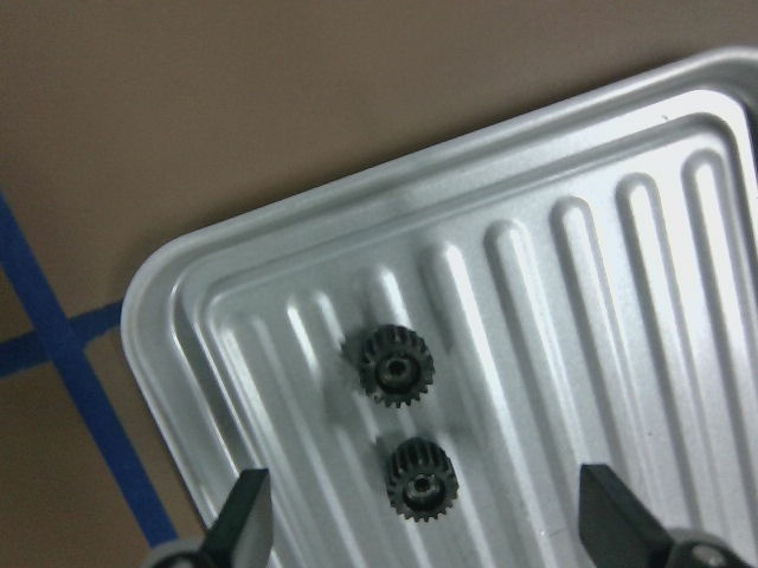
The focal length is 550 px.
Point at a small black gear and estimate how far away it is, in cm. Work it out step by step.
Pixel: (422, 482)
Edge pixels: (422, 439), (422, 518)
Apparent span = 518 − 439 = 79 px
True span ≈ 2.3 cm
Distance from the camera = focal length × true span / apparent span = 550 × 2.3 / 79 = 16.0 cm
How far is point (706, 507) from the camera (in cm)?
18.4
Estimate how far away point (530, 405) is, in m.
0.17
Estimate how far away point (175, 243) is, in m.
0.15
